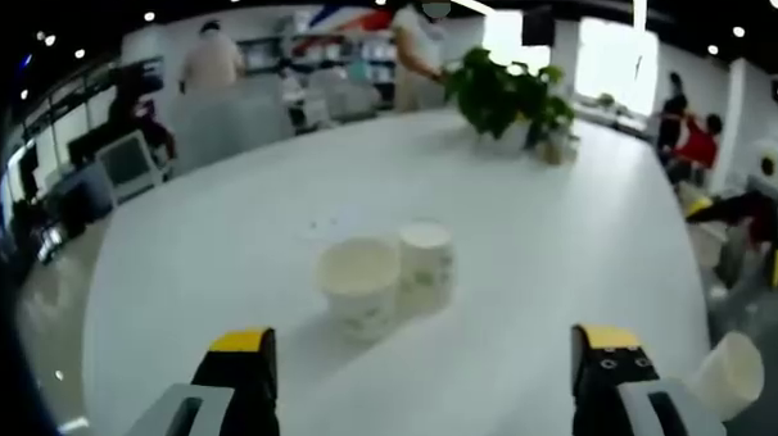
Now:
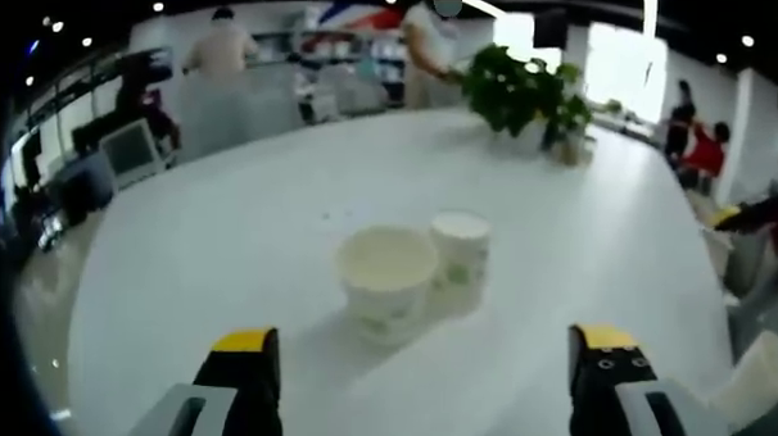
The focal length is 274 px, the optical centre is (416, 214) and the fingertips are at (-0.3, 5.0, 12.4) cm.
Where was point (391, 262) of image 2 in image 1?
[362, 270]
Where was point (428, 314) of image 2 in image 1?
[399, 313]
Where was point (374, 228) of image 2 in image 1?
[350, 240]
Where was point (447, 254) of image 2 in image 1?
[410, 262]
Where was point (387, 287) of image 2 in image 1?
[360, 292]
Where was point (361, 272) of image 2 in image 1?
[338, 280]
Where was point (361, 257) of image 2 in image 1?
[338, 266]
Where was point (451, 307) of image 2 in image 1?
[419, 306]
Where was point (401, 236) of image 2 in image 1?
[372, 246]
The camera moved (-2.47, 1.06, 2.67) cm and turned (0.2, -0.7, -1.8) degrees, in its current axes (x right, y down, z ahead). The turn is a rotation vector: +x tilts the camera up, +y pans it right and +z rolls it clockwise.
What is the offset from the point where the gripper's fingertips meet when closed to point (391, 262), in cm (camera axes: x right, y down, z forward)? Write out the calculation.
Match in image 1: (362, 270)
Lens distortion: small
With the camera's turn undone = (362, 270) rotated by (-0.2, 0.7, 1.8) degrees = (364, 269)
Parallax in x = 364 - 391 = -27 px
Pixels from centre = 364 - 416 = -52 px
Depth = (focal length × move right - pixels from centre × move ahead) / parallax = (274 × (-2.47) - (-52) × 2.67) / (-27) = (-676.78 - (-138.84)) / (-27) = -537.94 / (-27) = 19.9 cm
Right of the camera = (x - centre x) × depth / focal length = (391 - 416) × 19.9 / 274 = -1.8 cm
Down from the camera = (y - centre y) × depth / focal length = (262 - 214) × 19.9 / 274 = 3.5 cm
Offset = (right, down, depth) - fingertips = (-1.8, 3.5, 19.9) - (-0.3, 5.0, 12.4) = (-1.5, -1.5, 7.5) cm
Would closing now pinch that exact spot? no
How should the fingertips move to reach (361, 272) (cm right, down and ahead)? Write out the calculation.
Match in image 1: (338, 280)
Lens distortion: too large to triangulate
Estimated depth ≈ 18.4 cm
Right of the camera = (x - centre x) × depth / focal length = (361 - 416) × 18.4 / 274 = -3.7 cm
Down from the camera = (y - centre y) × depth / focal length = (272 - 214) × 18.4 / 274 = 3.9 cm
Offset = (right, down, depth) - fingertips = (-3.7, 3.9, 18.4) - (-0.3, 5.0, 12.4) = (-3.4, -1.1, 6.0) cm
Would closing now pinch that exact spot? no
